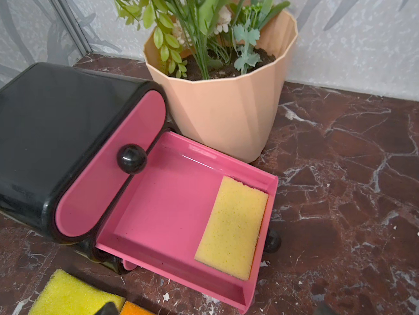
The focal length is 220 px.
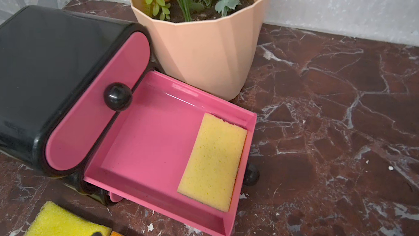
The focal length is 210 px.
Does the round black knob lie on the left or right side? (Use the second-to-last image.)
left
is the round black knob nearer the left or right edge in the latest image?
left
